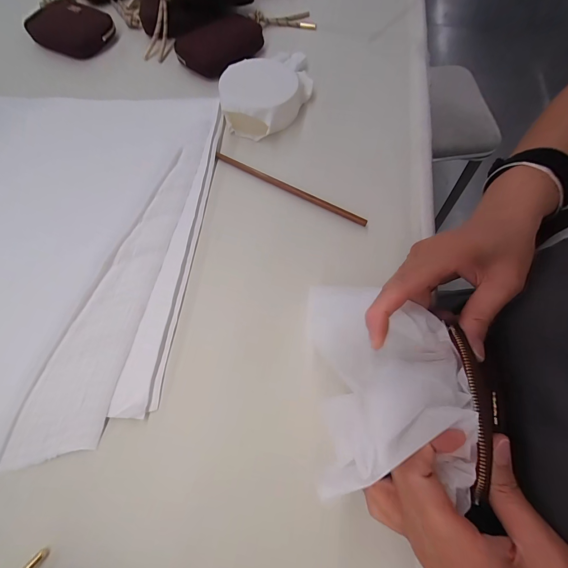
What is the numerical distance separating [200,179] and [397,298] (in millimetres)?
243

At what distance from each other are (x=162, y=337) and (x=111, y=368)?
0.046 m

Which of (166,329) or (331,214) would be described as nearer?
(166,329)

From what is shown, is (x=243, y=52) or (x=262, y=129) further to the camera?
(x=243, y=52)

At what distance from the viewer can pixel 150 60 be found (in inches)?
16.34

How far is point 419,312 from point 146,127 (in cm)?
35.4

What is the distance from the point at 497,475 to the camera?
0.167 meters

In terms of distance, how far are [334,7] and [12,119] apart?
22.40 inches

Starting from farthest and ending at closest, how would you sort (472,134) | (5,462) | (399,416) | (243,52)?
(472,134), (243,52), (5,462), (399,416)

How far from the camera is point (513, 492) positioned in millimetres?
162

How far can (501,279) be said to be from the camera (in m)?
0.198

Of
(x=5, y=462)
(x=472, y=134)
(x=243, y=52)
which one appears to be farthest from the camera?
(x=472, y=134)

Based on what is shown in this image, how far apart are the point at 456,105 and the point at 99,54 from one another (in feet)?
2.586

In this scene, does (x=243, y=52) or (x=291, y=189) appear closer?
(x=291, y=189)

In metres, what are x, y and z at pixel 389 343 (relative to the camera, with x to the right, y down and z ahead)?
(0.076, 0.042, 0.206)

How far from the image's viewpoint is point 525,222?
0.687ft

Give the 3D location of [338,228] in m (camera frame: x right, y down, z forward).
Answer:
(0.057, -0.058, 0.301)

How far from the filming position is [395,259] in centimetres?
28.6

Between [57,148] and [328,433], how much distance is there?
42.7cm

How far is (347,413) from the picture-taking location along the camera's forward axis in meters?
0.167

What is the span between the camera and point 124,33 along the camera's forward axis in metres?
0.439

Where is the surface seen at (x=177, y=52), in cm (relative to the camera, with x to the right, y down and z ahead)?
(-14.4, -31.2, 38.7)

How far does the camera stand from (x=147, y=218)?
0.290 metres
